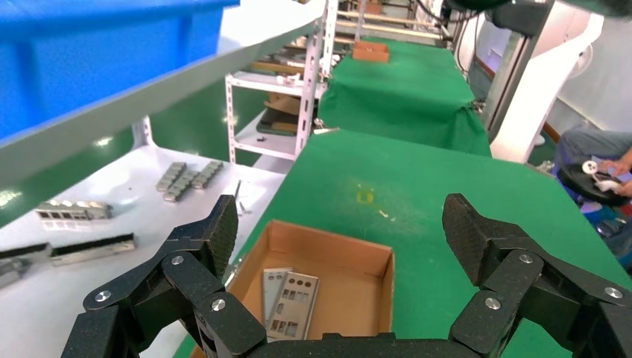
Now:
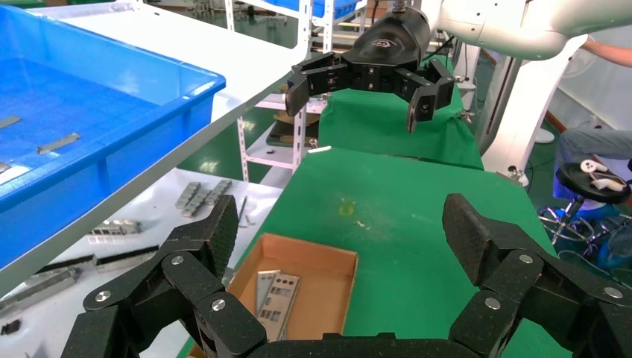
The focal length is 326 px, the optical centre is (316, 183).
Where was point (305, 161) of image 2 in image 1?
[311, 141]
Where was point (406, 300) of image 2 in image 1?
[452, 309]
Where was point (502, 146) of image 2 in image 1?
[504, 144]
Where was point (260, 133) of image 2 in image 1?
[248, 121]
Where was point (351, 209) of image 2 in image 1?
[370, 196]
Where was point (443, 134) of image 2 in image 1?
[452, 126]
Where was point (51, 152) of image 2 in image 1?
out of view
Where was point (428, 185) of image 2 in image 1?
[454, 173]
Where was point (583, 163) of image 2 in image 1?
[585, 164]
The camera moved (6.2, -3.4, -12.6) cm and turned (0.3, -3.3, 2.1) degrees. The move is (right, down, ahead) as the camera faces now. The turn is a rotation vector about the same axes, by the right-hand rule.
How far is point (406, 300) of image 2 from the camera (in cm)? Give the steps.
In image 1: (452, 309)
Lens distortion: small
Without the rotation = (452, 309) rotated by (-0.3, 3.3, -2.1) degrees = (480, 309)
Shift in x = 480 - 406 = 74 px
Pixels from centre = 480 - 316 = 164 px
Depth = (focal length × move right - pixels from centre × move ahead) / shift = (326 × 6.2 - 164 × (-12.6)) / 74 = (2021.2 - (-2066.4)) / 74 = 4087.6 / 74 = 55.2 cm
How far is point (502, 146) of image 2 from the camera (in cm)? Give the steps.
In image 1: (504, 144)
Lens distortion: small
Without the rotation = (504, 144) rotated by (-0.3, 3.3, -2.1) degrees = (528, 137)
Shift in x = 528 - 502 = 26 px
Pixels from centre = 528 - 316 = 212 px
Depth = (focal length × move right - pixels from centre × move ahead) / shift = (326 × 6.2 - 212 × (-12.6)) / 26 = (2021.2 - (-2671.2)) / 26 = 4692.4 / 26 = 180.5 cm
